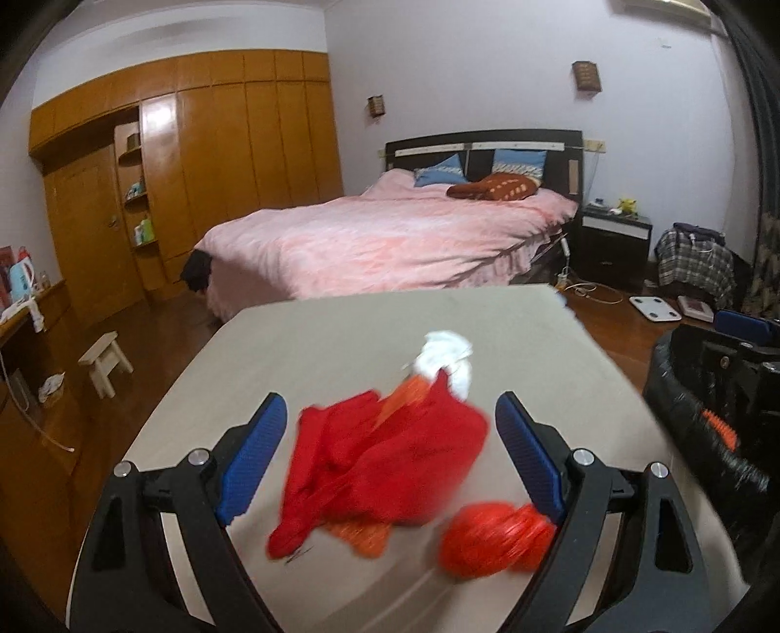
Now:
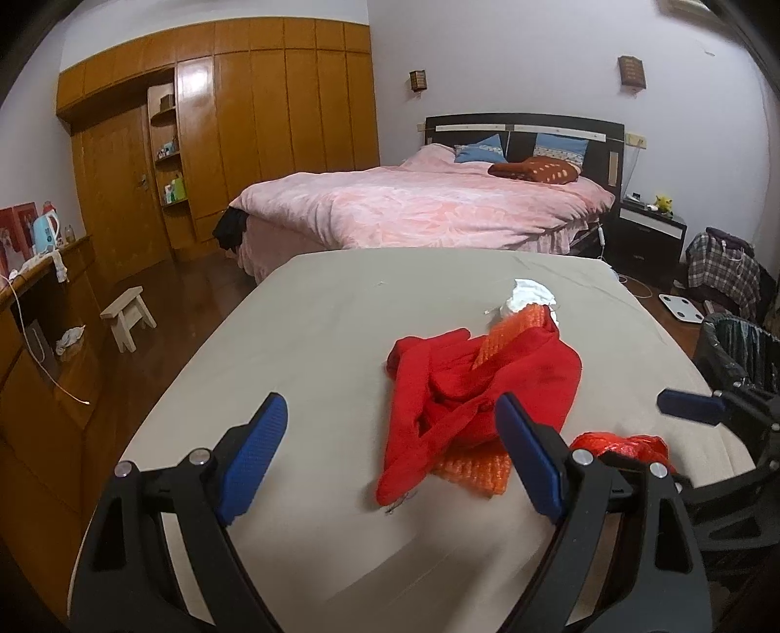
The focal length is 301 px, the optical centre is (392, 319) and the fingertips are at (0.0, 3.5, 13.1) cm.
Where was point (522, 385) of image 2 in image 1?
[386, 466]
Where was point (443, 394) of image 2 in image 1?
[333, 463]
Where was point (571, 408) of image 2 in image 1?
[471, 470]
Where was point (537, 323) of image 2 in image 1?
[417, 397]
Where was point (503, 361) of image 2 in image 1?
[375, 439]
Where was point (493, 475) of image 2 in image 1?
[369, 542]
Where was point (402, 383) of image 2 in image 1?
[297, 453]
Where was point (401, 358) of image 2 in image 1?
[299, 429]
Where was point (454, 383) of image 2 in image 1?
[345, 453]
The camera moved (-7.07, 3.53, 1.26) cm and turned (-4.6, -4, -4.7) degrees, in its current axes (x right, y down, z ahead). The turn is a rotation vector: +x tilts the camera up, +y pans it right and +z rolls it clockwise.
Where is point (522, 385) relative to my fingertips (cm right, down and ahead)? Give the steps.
Same point in image 1: (386, 466)
Lens distortion: too large to triangulate
Depth by eye: about 15.5 cm
Right of the camera: about 7.3 cm
Down from the camera: about 3.7 cm
Offset = (right, down, depth) - fingertips = (7.3, 3.7, 15.5) - (0.0, 3.5, 13.1) = (7.3, 0.2, 2.4) cm
Would closing now pinch that exact spot? no
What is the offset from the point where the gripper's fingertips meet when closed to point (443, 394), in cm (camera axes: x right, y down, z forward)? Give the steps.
Same point in image 1: (333, 463)
Lens distortion: too large to triangulate
Depth by eye: about 19.3 cm
Right of the camera: about 3.4 cm
Down from the camera: about 5.0 cm
Offset = (right, down, depth) - fingertips = (3.4, 5.0, 19.3) - (0.0, 3.5, 13.1) = (3.4, 1.5, 6.2) cm
Would closing now pinch that exact spot? no
